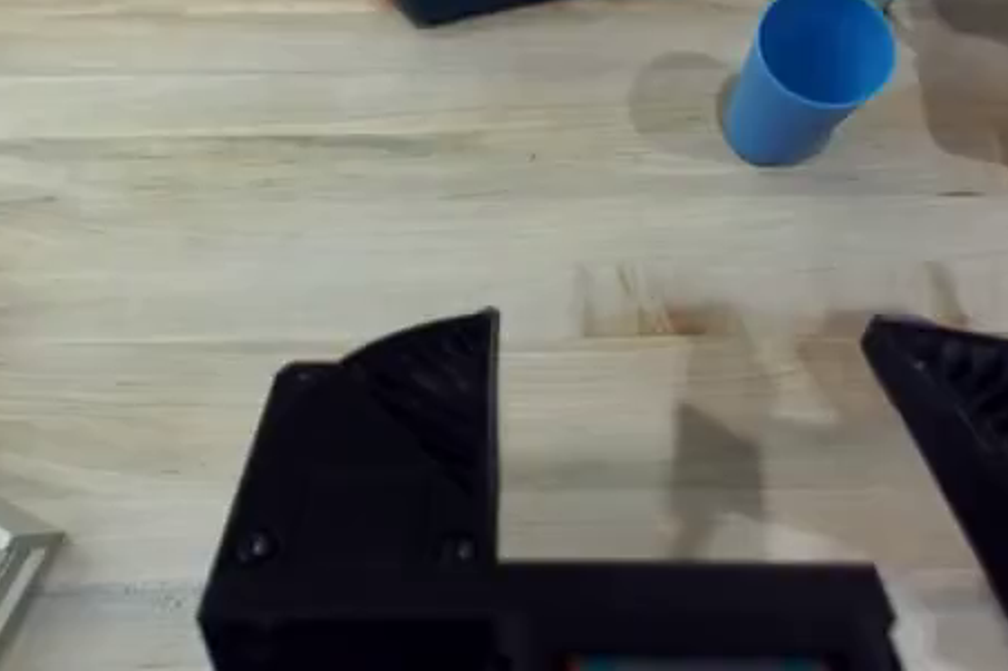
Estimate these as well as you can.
The longest visible dimension of the bright blue cup is 11.3 centimeters.
